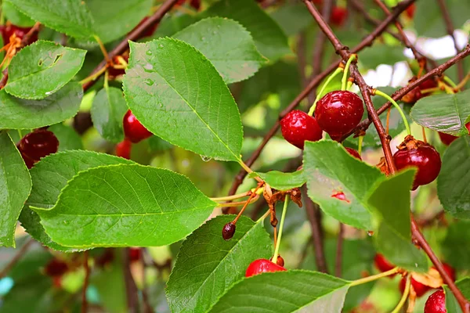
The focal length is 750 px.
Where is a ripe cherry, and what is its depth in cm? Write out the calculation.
Position in the image: (418, 160)
Opposite edges: (402, 143), (435, 178)
Size in pixels = √((435 − 402)² + (178 − 143)²) = 48 px
True size ≈ 1.8 cm
Depth = focal length × true size ÷ size in pixels = 750 × 1.8 ÷ 48 = 28.1 cm
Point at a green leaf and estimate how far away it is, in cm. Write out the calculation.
Position in the image: (126, 208)
Opposite edges: (40, 214), (215, 203)
Size in pixels = √((215 − 40)² + (214 − 203)²) = 175 px
True size ≈ 6.3 cm
Depth = focal length × true size ÷ size in pixels = 750 × 6.3 ÷ 175 = 27.0 cm
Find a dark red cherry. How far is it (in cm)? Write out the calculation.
Position in the image: (338, 113)
Opposite edges: (320, 127), (359, 97)
Size in pixels = √((359 − 320)² + (127 − 97)²) = 49 px
True size ≈ 1.9 cm
Depth = focal length × true size ÷ size in pixels = 750 × 1.9 ÷ 49 = 29.1 cm
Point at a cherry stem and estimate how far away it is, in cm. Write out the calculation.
Position in the image: (280, 229)
Opposite edges: (274, 262), (287, 195)
Size in pixels = √((287 − 274)² + (262 − 195)²) = 68 px
True size ≈ 2.6 cm
Depth = focal length × true size ÷ size in pixels = 750 × 2.6 ÷ 68 = 28.7 cm
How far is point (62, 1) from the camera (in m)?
0.35
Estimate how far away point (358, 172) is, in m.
0.25
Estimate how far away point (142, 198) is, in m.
0.27
